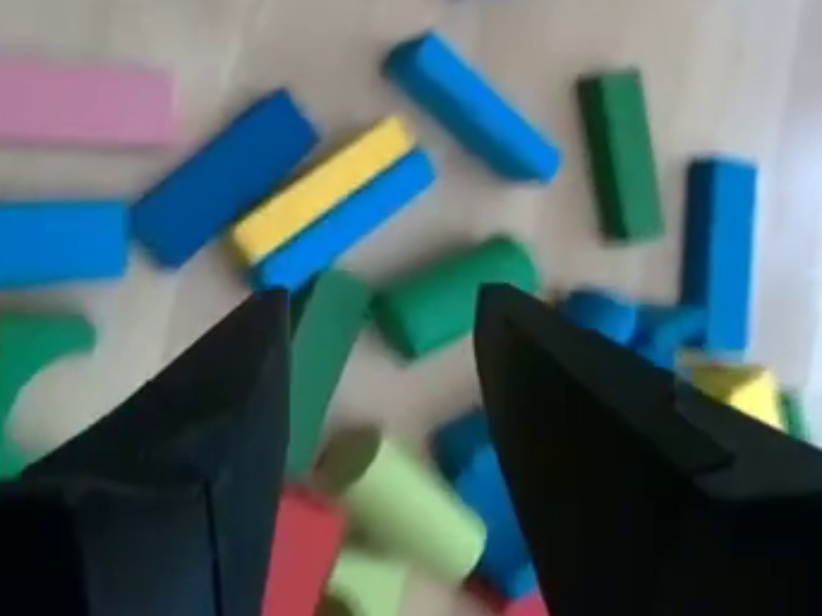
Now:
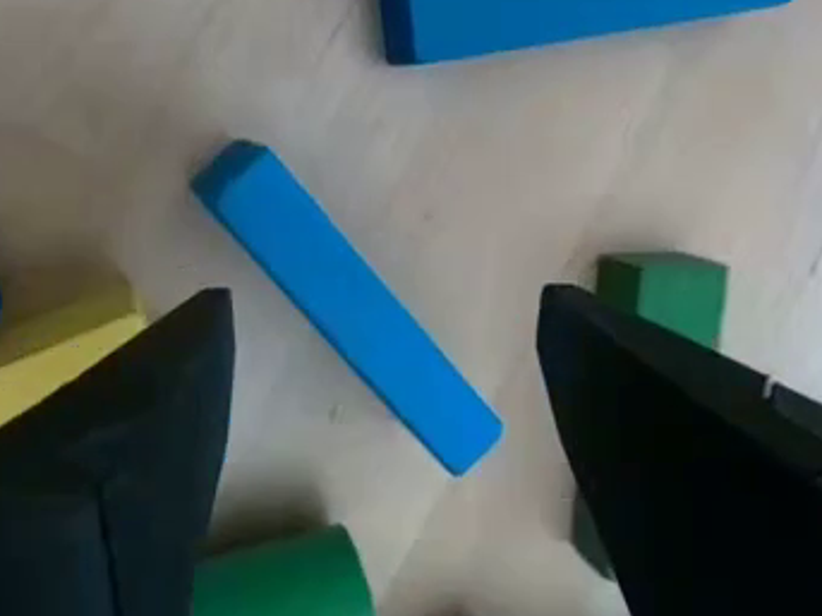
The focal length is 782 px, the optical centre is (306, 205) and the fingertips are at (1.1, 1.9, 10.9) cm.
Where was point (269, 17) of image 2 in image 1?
out of view
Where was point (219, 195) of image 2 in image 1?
[410, 64]
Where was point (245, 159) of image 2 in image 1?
[415, 46]
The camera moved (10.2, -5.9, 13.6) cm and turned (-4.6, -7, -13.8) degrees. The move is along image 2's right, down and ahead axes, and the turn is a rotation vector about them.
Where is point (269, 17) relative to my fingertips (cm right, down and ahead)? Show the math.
In image 1: out of view, so can't triangulate
Depth ≈ 15.5 cm
Right of the camera = (x - centre x) × depth / focal length = (269 - 306) × 15.5 / 782 = -0.7 cm
Down from the camera = (y - centre y) × depth / focal length = (17 - 205) × 15.5 / 782 = -3.7 cm
From the fingertips = (right, down, depth) - fingertips = (-0.7, -3.7, 15.5) - (1.1, 1.9, 10.9) = (-1.8, -5.6, 4.6) cm
Would closing now pinch that exact spot? no
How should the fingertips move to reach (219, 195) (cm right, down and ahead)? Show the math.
In image 1: (410, 64)
Lens distortion: small
Without the rotation = (410, 64) rotated by (4.6, 7, 13.8) degrees = (551, 36)
Parallax in x = 551 - 219 = 332 px
Pixels from centre = 551 - 306 = 245 px
Depth = (focal length × move right - pixels from centre × move ahead) / parallax = (782 × 10.2 - 245 × 13.6) / 332 = (7976.4 - 3332) / 332 = 4644.4 / 332 = 14.0 cm
Right of the camera = (x - centre x) × depth / focal length = (219 - 306) × 14.0 / 782 = -1.6 cm
Down from the camera = (y - centre y) × depth / focal length = (195 - 205) × 14.0 / 782 = -0.2 cm
From the fingertips = (right, down, depth) - fingertips = (-1.6, -0.2, 14.0) - (1.1, 1.9, 10.9) = (-2.7, -2.1, 3.1) cm
Would closing now pinch that exact spot? no
